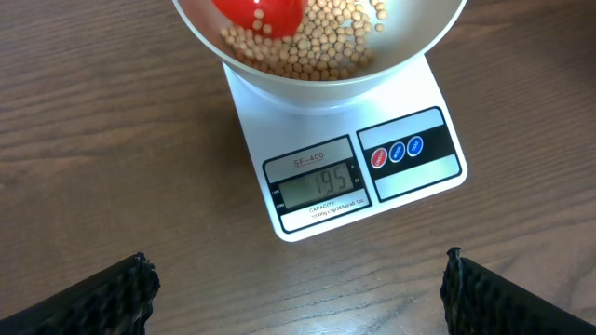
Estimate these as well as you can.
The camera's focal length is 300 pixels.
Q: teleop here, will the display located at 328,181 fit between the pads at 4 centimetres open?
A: yes
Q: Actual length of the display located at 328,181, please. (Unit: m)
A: 0.05 metres
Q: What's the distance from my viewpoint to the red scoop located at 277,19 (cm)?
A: 20 centimetres
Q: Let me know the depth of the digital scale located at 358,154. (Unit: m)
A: 0.22 metres
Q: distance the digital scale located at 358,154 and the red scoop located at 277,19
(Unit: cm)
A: 11 centimetres
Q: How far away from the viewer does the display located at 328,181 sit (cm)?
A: 22 centimetres
